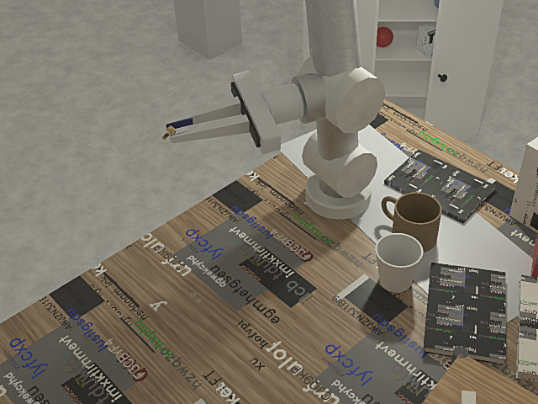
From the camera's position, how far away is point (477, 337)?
1281mm

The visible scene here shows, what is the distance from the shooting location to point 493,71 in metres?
3.362

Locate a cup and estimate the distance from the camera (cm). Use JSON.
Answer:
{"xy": [398, 255], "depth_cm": 139.6}

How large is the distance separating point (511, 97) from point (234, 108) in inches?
89.69

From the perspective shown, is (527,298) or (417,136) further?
(417,136)

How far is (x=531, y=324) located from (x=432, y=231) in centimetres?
23.7

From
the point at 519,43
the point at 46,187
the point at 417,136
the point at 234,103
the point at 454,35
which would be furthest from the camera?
the point at 519,43

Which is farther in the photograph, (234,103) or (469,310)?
(469,310)

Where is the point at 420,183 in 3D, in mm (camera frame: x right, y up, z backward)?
(305, 38, -1569)

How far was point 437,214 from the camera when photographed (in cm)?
144.1

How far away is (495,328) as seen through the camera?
1.294m

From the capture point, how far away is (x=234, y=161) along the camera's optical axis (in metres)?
2.983

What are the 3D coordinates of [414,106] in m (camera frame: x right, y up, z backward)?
(0.595, 0.389, -3.189)

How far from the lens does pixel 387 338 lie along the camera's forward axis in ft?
4.283

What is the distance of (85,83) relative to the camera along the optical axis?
3399mm

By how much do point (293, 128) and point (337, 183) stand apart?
5.585 ft

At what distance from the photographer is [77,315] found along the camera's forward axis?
53.70 inches

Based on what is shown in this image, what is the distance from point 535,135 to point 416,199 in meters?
1.765
